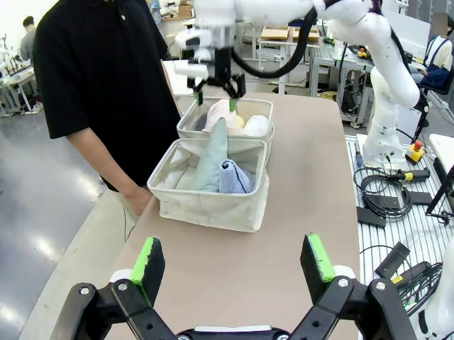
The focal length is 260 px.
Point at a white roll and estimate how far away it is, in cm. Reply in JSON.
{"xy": [257, 125], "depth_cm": 82.5}
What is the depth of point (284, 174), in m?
0.781
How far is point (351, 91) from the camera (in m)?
2.450
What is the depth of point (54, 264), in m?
1.536
